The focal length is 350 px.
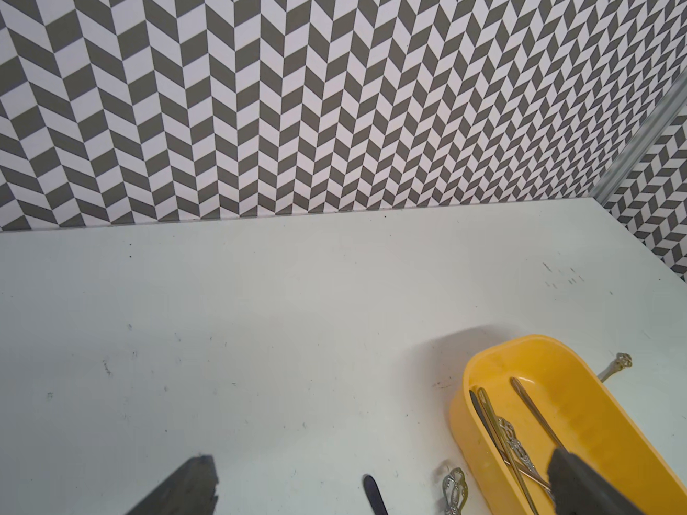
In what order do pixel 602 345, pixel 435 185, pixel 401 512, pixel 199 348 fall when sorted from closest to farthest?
1. pixel 401 512
2. pixel 199 348
3. pixel 602 345
4. pixel 435 185

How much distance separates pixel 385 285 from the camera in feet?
1.581

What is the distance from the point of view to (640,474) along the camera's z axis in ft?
1.049

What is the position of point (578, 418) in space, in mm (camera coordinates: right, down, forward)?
(262, 167, 371)

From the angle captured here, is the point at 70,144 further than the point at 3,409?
Yes

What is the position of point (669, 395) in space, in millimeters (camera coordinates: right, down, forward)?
(447, 176, 448)

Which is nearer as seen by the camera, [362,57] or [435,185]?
[362,57]

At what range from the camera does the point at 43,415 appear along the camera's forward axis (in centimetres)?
30.9

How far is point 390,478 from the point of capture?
0.318 m

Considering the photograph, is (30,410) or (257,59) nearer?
(30,410)

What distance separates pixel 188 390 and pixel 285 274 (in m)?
0.170

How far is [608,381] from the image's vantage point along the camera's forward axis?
0.443 meters

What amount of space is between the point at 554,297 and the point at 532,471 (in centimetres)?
28.4

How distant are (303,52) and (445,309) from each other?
34.3cm

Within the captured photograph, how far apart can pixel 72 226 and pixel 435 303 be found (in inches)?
18.24

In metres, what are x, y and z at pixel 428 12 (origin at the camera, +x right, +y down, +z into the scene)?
(0.103, -0.270, 0.415)

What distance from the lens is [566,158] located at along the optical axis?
689mm

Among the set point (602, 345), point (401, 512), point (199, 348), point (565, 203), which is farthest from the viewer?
point (565, 203)

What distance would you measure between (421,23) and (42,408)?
20.86 inches

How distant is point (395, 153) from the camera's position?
0.540 meters

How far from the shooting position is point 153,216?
1.551ft

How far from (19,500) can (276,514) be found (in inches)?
7.30

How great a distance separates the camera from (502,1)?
1.424 feet
